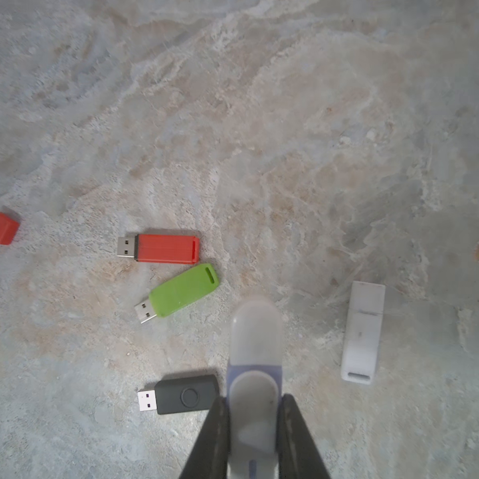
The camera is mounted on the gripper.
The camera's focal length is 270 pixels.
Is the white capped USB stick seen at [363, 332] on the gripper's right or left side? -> Right
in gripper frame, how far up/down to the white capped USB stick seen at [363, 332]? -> Down by 2.5 cm
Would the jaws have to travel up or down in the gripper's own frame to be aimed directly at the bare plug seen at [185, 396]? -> Down
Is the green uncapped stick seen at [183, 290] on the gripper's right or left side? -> Left
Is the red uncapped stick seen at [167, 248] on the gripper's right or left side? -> Left
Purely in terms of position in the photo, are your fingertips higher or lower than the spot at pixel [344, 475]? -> Higher
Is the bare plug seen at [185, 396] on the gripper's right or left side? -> Left
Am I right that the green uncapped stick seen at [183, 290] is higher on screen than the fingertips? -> Yes
